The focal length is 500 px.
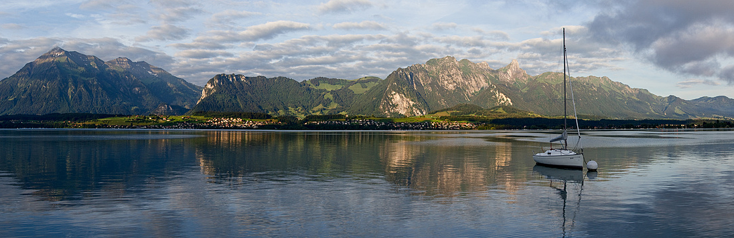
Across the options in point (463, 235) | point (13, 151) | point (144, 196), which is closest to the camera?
point (463, 235)

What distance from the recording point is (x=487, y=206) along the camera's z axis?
26.8 metres

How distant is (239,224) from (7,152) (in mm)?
63739

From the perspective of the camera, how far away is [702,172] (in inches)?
1874

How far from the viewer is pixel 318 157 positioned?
62885 millimetres

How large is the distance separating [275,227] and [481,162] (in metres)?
40.8

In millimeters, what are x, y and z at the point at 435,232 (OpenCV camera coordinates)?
(2676, 4550, 20138)

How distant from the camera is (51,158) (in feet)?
186

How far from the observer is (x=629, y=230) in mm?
21667

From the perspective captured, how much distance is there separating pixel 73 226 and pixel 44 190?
44.1 ft

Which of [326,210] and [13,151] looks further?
[13,151]

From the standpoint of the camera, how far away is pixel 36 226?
19.3m

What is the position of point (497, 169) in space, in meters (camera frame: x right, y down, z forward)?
(12.40, 4.85, 49.12)

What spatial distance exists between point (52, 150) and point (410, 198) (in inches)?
2593

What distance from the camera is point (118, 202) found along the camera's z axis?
25.6m

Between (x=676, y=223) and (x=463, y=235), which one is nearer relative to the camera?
(x=463, y=235)

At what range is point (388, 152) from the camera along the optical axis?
75.7 meters

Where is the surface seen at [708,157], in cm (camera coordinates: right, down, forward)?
(4283, 486, 6721)

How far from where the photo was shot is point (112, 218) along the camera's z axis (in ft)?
70.0

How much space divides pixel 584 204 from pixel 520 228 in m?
8.93

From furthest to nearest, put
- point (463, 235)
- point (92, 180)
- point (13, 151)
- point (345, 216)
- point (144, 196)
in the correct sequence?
point (13, 151)
point (92, 180)
point (144, 196)
point (345, 216)
point (463, 235)

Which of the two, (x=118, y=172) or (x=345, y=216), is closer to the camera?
(x=345, y=216)

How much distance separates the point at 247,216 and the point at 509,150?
64132 millimetres
